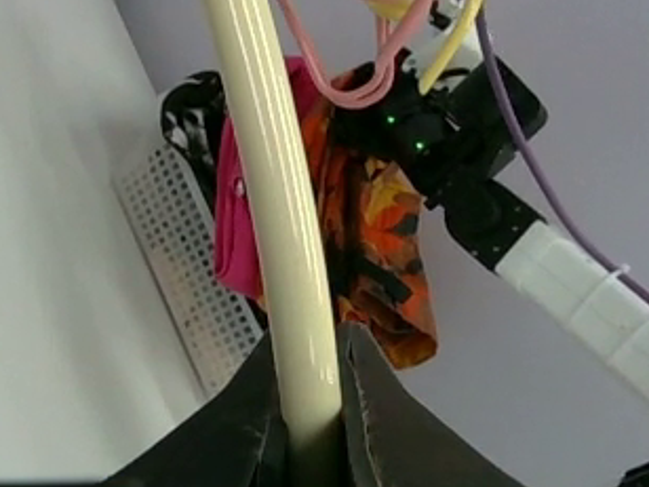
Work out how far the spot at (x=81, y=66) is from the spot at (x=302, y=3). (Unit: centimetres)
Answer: The distance is about 27.8 cm.
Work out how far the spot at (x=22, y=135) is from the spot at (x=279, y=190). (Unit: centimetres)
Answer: The distance is about 71.4 cm.
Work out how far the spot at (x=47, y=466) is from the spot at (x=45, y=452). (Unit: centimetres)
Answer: The distance is about 1.1 cm.
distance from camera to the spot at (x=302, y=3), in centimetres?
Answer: 99.4 cm, roughly.
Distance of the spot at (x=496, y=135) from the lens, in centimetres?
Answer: It's roughly 65.0 cm from the lens.
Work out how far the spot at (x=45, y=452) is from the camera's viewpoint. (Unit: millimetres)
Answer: I'd estimate 600 mm.
